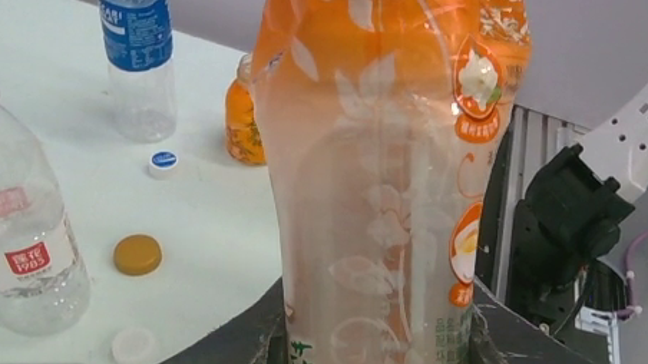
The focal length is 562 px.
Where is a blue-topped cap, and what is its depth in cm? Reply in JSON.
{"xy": [161, 161], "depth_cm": 58.2}
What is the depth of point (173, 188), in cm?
57.7
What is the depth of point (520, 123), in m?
0.795
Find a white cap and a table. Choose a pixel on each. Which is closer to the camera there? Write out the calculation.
White cap: at (132, 346), depth ≈ 44.3 cm
Table: at (196, 225), depth ≈ 55.0 cm
Depths: 44.3 < 55.0
Closer to the camera: white cap
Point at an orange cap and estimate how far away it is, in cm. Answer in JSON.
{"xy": [138, 253], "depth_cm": 50.0}
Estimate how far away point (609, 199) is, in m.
0.477
